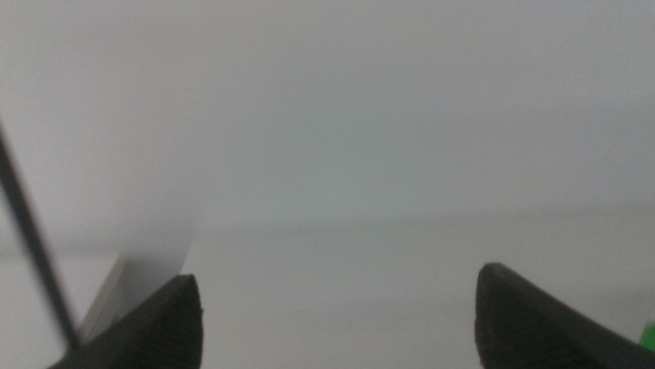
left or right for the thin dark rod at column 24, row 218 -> For the thin dark rod at column 24, row 218, it's left.
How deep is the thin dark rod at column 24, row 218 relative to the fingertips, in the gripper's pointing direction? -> Around 22.8 centimetres forward.
